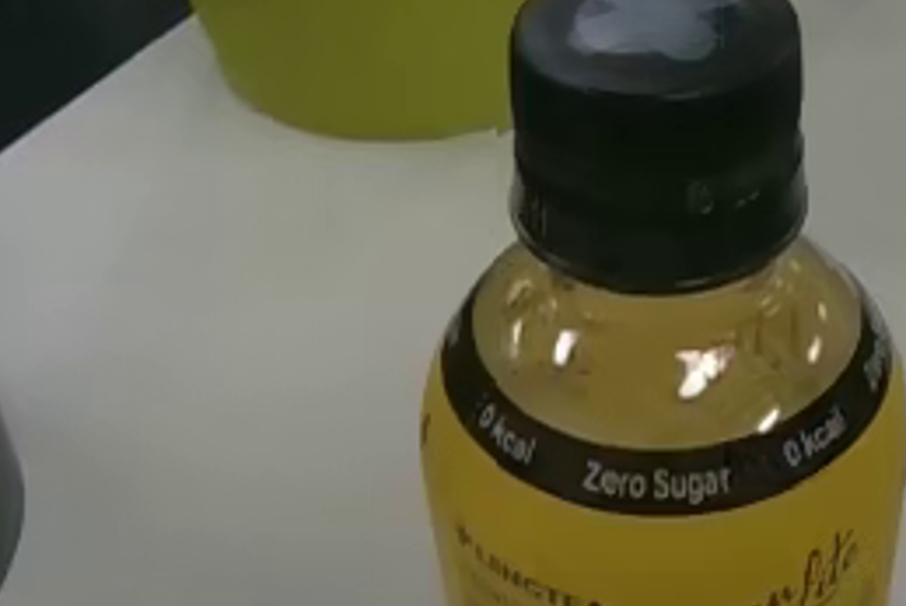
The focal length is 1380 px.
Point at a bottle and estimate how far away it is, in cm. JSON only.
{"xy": [669, 520], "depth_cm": 15.2}
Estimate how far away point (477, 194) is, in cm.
46.0
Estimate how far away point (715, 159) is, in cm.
13.3
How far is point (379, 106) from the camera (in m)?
0.47
